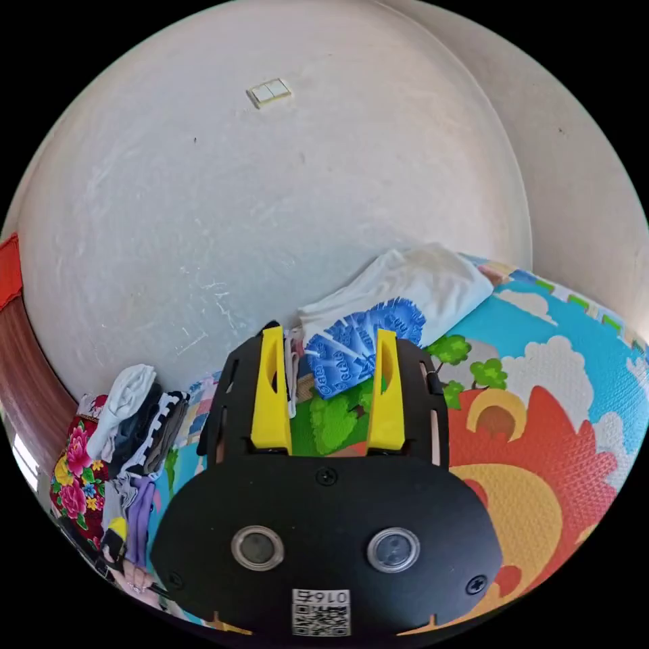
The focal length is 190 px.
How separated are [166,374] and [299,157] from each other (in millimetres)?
897

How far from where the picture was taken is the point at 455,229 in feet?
1.889

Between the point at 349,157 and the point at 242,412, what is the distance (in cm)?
64.3

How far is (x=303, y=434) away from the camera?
0.282 metres

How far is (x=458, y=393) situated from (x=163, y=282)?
0.775m

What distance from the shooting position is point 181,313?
0.524m

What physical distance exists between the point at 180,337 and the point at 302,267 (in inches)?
19.24

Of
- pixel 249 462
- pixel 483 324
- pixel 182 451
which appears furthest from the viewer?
pixel 182 451

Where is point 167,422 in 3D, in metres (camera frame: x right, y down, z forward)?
(-0.535, 0.314, 0.462)

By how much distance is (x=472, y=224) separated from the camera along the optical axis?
578 millimetres

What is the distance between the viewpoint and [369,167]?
44.3 cm

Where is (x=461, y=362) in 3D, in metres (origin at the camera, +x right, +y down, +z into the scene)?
(0.196, 0.049, 0.237)

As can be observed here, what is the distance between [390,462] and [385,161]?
698mm

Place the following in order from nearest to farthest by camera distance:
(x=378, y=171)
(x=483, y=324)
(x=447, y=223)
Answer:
1. (x=483, y=324)
2. (x=378, y=171)
3. (x=447, y=223)

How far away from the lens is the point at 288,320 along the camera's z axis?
60.9cm

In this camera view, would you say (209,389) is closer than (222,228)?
No

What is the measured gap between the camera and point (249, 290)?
1.776ft

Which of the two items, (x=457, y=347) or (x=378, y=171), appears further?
(x=378, y=171)

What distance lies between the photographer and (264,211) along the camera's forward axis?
1.484 feet

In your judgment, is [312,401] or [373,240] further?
[373,240]

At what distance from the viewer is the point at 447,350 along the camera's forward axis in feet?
0.879

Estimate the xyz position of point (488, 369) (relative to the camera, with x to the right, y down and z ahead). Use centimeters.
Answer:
(21.8, 5.4, 20.2)

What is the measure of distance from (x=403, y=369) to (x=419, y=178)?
2.311 feet
